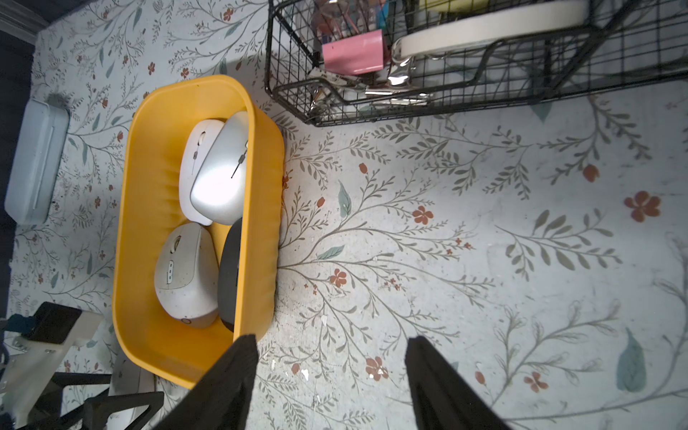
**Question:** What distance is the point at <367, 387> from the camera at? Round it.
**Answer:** 21 centimetres.

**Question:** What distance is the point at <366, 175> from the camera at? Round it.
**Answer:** 22 centimetres.

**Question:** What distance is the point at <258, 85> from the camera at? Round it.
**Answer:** 28 centimetres.

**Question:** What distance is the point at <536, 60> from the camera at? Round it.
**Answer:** 17 centimetres.

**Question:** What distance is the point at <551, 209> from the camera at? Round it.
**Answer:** 17 centimetres.

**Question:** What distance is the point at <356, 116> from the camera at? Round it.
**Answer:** 22 centimetres.

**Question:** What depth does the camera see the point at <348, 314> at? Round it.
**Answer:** 22 centimetres.

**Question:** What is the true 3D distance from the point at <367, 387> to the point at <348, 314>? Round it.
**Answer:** 6 centimetres.

